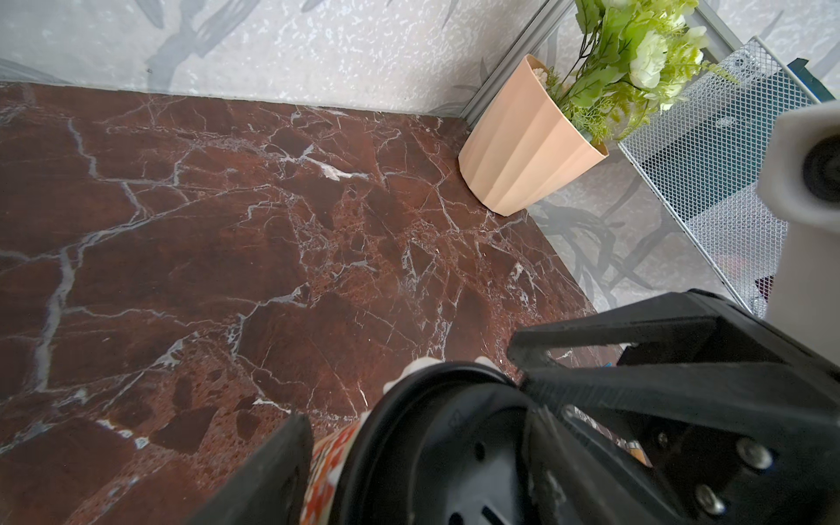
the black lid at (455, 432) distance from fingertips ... 19 millimeters
